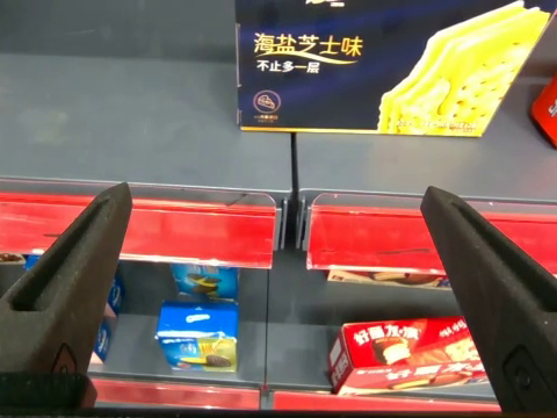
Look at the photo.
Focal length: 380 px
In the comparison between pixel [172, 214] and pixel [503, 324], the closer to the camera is pixel [503, 324].
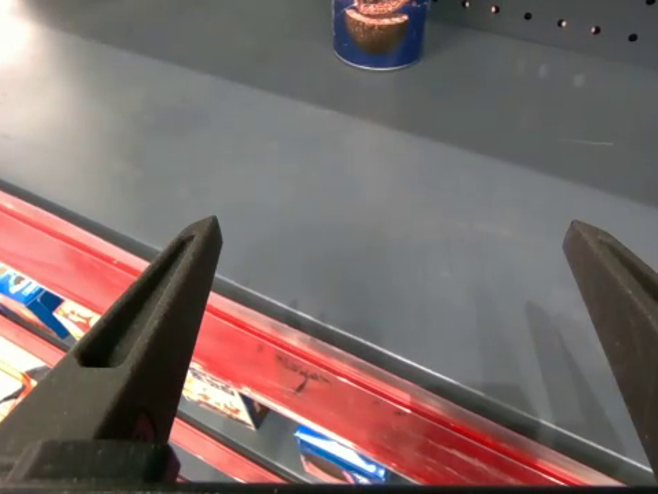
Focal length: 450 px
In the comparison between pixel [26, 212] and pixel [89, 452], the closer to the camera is pixel [89, 452].
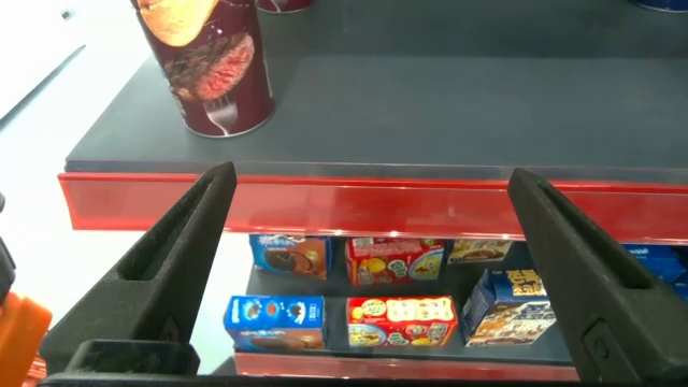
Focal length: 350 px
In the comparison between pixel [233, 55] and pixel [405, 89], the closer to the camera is pixel [233, 55].
